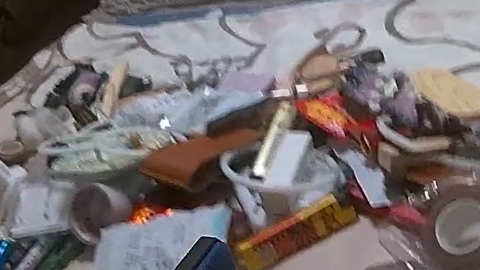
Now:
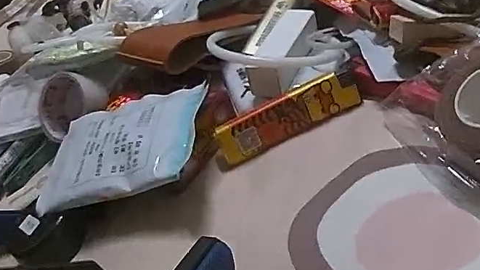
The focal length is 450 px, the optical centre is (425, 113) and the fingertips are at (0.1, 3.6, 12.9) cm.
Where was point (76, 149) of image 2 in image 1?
[117, 258]
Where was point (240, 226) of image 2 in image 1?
out of view
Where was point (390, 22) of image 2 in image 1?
[378, 150]
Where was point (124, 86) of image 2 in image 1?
[146, 196]
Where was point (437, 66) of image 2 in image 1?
[420, 196]
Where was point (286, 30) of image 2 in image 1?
[289, 155]
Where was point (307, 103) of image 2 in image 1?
[314, 222]
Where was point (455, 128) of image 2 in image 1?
[436, 251]
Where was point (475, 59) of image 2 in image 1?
[450, 194]
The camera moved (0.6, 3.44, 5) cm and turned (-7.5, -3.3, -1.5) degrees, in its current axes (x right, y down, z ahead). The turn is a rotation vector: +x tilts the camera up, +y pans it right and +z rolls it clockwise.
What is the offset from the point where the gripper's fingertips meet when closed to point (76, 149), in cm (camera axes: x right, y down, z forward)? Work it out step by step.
In image 1: (117, 258)
Lens distortion: too large to triangulate
Depth by eye ≈ 17.1 cm
Right of the camera ≈ -17.1 cm
Down from the camera ≈ 1.8 cm
Offset = (right, down, depth) - fingertips = (-17.1, 1.8, 17.1) - (0.1, 3.6, 12.9) = (-17.2, -1.8, 4.2) cm
Between the fingers? no
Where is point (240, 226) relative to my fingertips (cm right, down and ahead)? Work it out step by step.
In image 1: out of view, so can't triangulate
Depth by eye ≈ 16.5 cm
Right of the camera ≈ -7.4 cm
Down from the camera ≈ 4.5 cm
Offset = (right, down, depth) - fingertips = (-7.4, 4.5, 16.5) - (0.1, 3.6, 12.9) = (-7.5, 0.9, 3.6) cm
Between the fingers? no
